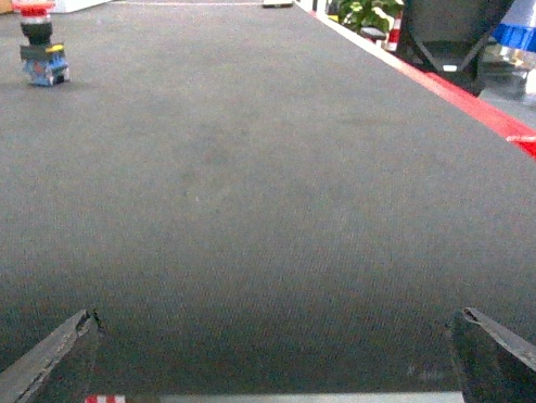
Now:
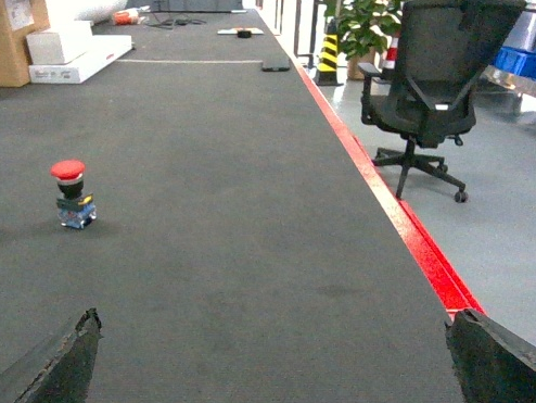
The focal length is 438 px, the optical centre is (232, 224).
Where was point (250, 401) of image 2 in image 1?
[254, 198]
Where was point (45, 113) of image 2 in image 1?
hidden
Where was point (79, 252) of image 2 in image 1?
[45, 99]
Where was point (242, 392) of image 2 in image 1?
[244, 192]
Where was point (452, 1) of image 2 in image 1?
out of view
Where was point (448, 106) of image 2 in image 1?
[457, 67]
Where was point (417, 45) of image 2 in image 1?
out of view
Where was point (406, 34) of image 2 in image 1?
out of view
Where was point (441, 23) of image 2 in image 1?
out of view
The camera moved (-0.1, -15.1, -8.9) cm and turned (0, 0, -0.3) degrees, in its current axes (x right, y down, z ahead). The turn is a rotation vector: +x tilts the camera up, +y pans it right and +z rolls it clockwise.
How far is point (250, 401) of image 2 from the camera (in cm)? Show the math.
Same point in image 1: (254, 198)
Lens distortion: small
Without the rotation = (254, 198) rotated by (0, 0, 0.3) degrees = (254, 198)
Disparity in y = 198 − 401 = -203 px
Pixels from centre = 198 − 224 = -26 px
Depth = (focal length × move down − pixels from centre × move ahead) / disparity = (438 × (-15.1) − (-26) × (-8.9)) / (-203) = (-6613.8 − 231.4) / (-203) = -6845.2 / (-203) = 33.7 cm
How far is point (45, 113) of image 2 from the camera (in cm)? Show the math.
Same point in image 1: hidden, so can't triangulate
Depth by eye ≈ 95.6 cm
